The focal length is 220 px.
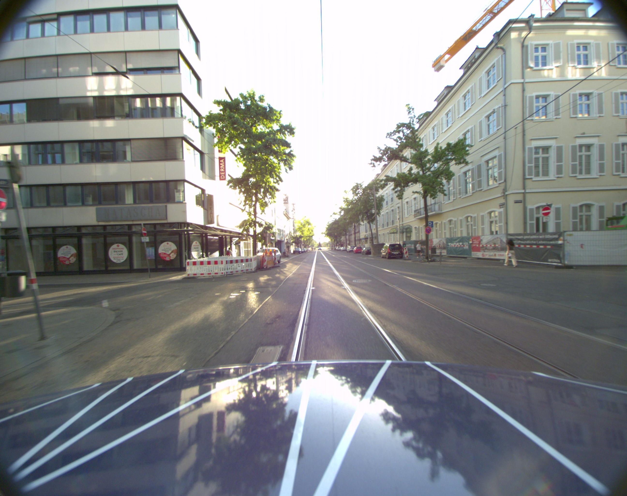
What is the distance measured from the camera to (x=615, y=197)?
594 inches

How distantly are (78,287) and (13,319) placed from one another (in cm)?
746

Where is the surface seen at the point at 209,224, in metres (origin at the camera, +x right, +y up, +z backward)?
(-8.97, 2.25, -18.84)

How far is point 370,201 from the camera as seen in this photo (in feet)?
124

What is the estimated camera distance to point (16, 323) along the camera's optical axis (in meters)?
5.83

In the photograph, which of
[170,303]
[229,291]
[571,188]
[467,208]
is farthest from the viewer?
[467,208]

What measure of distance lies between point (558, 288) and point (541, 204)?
11.7m

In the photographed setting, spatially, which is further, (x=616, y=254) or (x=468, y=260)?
(x=468, y=260)

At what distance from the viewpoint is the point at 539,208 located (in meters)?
15.4

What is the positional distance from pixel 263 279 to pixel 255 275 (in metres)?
2.26

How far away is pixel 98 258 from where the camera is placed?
2346 centimetres

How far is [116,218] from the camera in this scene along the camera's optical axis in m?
15.6

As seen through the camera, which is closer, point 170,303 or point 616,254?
point 170,303

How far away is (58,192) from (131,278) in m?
10.9

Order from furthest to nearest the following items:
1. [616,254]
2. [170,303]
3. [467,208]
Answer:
[467,208], [616,254], [170,303]

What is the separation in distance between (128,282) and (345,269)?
13.8 meters

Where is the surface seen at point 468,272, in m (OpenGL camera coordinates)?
(8.40, -1.21, -12.04)

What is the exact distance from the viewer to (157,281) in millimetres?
13237

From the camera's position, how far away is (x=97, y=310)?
23.0 ft

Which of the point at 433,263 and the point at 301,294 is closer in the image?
the point at 301,294

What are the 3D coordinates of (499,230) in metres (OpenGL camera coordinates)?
(13.76, 1.51, -16.43)

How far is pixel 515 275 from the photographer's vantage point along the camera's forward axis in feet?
34.5

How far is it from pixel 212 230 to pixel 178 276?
22.1ft
